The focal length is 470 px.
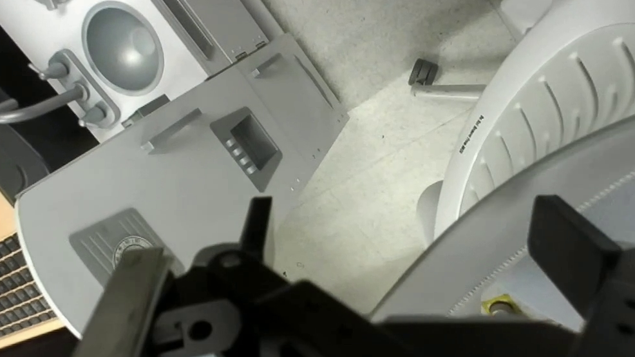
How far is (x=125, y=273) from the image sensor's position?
108 millimetres

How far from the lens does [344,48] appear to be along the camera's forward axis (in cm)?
114.3

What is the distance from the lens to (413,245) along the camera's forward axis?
1368mm

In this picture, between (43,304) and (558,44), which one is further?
(43,304)

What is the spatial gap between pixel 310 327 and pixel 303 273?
4.946 feet

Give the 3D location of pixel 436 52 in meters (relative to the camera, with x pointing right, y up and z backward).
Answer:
(0.274, 0.291, -1.080)

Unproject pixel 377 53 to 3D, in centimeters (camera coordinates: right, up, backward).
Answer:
(14.4, 30.0, -112.3)

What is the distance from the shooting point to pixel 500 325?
9.6 cm

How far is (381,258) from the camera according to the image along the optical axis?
143.0cm

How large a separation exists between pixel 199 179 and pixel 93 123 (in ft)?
1.11

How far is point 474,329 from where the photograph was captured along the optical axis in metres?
0.09

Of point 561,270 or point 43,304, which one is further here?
point 43,304

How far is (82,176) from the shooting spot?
522mm

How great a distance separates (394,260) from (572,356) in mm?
1372

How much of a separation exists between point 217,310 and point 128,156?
0.52 metres

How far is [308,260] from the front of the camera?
1529 millimetres

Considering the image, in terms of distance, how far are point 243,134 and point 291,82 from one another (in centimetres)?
25.9

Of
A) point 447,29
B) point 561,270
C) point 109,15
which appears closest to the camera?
point 561,270

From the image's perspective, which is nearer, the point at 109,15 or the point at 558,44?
the point at 558,44

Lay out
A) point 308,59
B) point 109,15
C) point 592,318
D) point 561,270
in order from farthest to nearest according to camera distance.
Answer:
1. point 308,59
2. point 109,15
3. point 561,270
4. point 592,318

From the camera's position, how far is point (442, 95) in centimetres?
100.7

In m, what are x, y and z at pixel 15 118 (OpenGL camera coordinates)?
(-0.480, 0.096, -0.750)

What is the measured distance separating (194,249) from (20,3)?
57.8 cm
